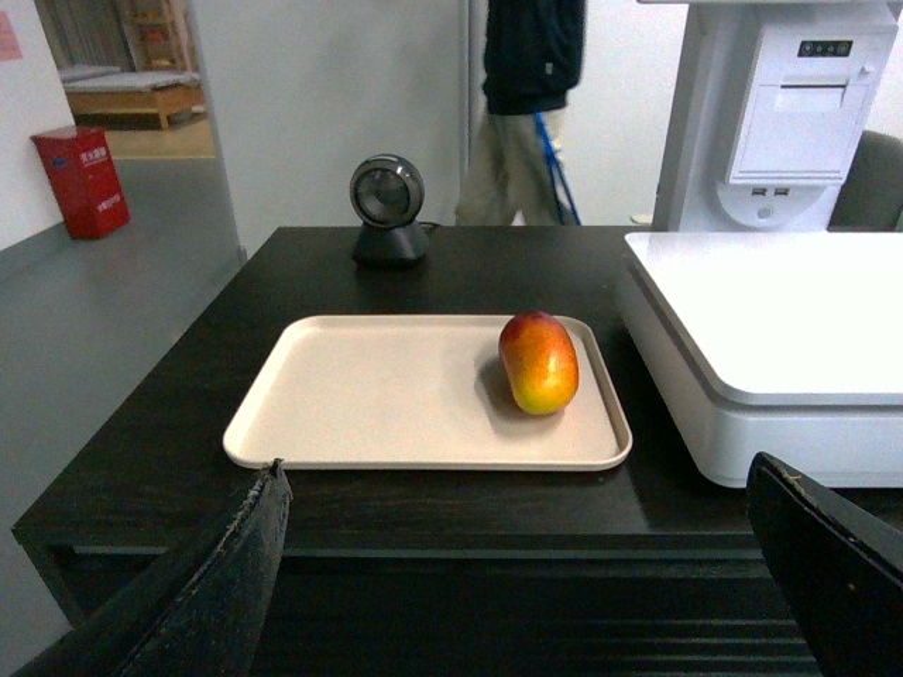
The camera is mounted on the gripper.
how far forward along the approach axis is the dark red mango relative to the finger tips
(in m) Return JSON.
Answer: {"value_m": 0.299}
Relative to my fingertips, how far to the side is the beige tray? (in m) Return JSON. Count right as positive.
Answer: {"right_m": -0.089}
If we only count the gripper's forward direction, how far is the beige tray from the fingertips? (in m) Return JSON.
Answer: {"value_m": 0.323}
